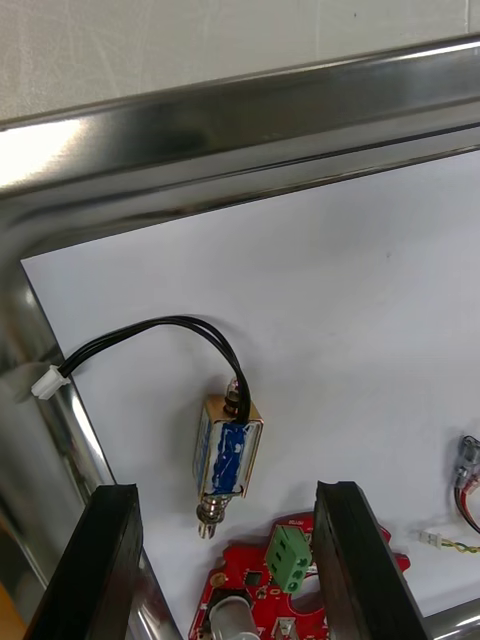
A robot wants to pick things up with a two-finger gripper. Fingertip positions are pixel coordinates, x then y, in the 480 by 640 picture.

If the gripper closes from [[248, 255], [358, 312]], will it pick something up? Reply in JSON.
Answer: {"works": false, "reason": "misses"}

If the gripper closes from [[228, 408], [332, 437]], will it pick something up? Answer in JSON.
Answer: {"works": false, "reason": "finger_hits_object"}

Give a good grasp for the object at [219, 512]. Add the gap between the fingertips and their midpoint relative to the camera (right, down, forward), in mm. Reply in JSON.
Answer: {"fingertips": [[158, 443], [288, 429]], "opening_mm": 43, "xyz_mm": [-2, 40, 126]}

